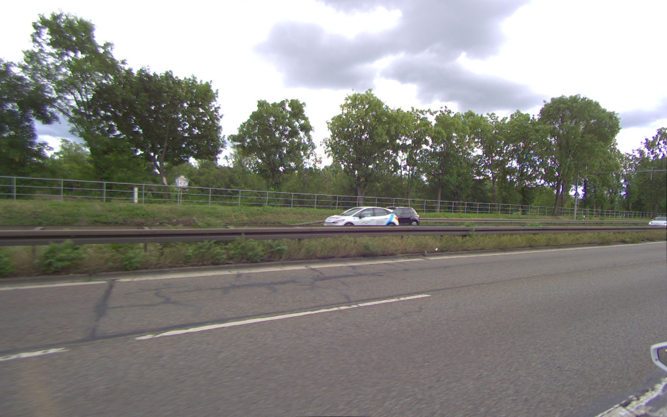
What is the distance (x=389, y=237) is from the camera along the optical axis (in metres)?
11.5

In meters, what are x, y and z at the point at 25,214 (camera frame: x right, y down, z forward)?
(-15.55, 0.17, 17.13)

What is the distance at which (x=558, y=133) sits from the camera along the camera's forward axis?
40103 millimetres

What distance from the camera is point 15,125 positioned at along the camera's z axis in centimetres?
2146

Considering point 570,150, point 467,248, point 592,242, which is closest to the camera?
point 467,248

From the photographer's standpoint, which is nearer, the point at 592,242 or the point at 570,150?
the point at 592,242

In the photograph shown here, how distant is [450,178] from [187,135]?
27.1 m

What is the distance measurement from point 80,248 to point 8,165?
71.9ft

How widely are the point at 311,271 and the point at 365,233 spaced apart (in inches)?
132

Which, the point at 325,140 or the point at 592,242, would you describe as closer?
the point at 592,242

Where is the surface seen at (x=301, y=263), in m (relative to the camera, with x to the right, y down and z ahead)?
(-0.89, 1.33, 8.93)

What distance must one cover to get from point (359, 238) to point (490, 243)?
20.3 ft

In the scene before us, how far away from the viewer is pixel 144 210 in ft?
65.9

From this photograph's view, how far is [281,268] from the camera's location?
8.02m

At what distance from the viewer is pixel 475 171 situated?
5299cm

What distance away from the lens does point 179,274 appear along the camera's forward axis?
724 cm

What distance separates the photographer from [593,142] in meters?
39.2

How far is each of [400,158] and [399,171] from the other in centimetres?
141

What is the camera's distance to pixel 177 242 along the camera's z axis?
339 inches

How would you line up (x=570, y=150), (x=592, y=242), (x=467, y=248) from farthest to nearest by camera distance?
(x=570, y=150)
(x=592, y=242)
(x=467, y=248)

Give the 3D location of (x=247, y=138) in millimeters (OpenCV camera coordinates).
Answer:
(-7896, -6200, 30451)

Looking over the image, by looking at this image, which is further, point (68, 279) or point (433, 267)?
point (433, 267)

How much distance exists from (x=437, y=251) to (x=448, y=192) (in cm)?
3731
